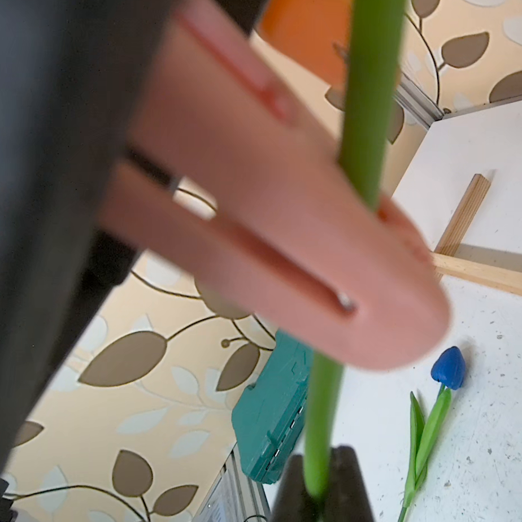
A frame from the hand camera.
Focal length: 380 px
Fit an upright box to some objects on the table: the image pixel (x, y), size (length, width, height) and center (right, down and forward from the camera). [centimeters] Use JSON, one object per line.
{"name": "blue tulip", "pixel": [449, 369], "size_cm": [3.7, 1.9, 3.0], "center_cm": [21.1, 11.2, 38.9]}

